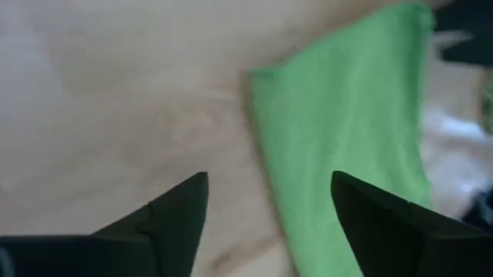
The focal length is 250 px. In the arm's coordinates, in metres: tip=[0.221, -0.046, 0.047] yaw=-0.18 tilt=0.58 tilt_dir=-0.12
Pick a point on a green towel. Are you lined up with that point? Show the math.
Green towel: pixel (336, 100)
Going straight down, the gripper lands at: (217, 149)
Gap right in the picture ≈ 0.100 m
Gap up in the picture ≈ 0.022 m
Picture right, in the arm's axes = (cos(yaw), sin(yaw)) = (cos(-0.18), sin(-0.18)) = (0.984, -0.179)
Picture up, in the arm's axes = (-sin(yaw), cos(yaw)) = (0.179, 0.984)
Move = gap right × picture right + gap up × picture up = 0.100 × (0.984, -0.179) + 0.022 × (0.179, 0.984) = (0.102, 0.004) m
New position = tip + move = (0.221, -0.046) + (0.102, 0.004) = (0.323, -0.042) m
Length of the move = √(0.102² + 0.004²) = 0.102 m
Lined up (within 0.02 m)? 0.102 ≥ 0.02, so no
